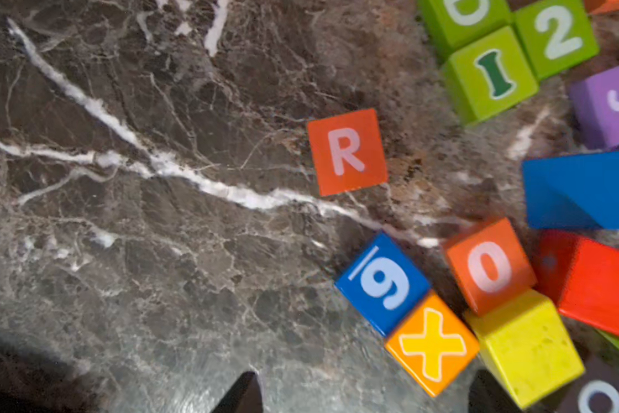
Question: Does the tilted blue block near x=580, y=191 need to move down or up in the image so that it reaches the yellow block near x=524, y=346?
Answer: down

Question: Is the yellow block near x=524, y=346 narrow enough to fit between fingers that open to 0.08 meters?
Answer: yes

Question: If the camera stays put, does the tilted blue block near x=580, y=191 need to go right or left to end up horizontally centred?
Answer: left

